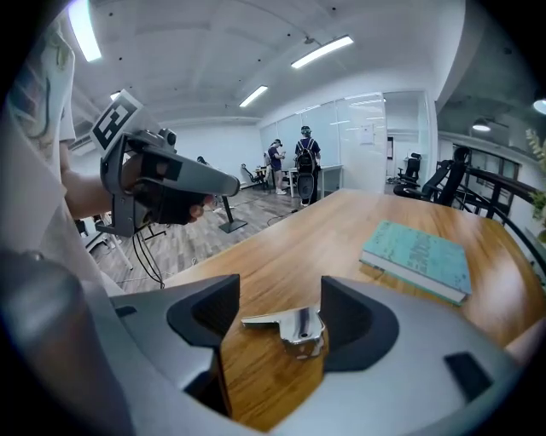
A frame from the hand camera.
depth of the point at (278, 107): 3.58 m
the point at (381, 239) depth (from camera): 0.25 m
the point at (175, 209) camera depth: 0.14 m
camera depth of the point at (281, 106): 3.46 m
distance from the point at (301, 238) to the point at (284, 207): 2.39 m
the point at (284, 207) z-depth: 2.75 m
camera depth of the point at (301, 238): 0.37 m
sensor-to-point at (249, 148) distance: 4.74 m
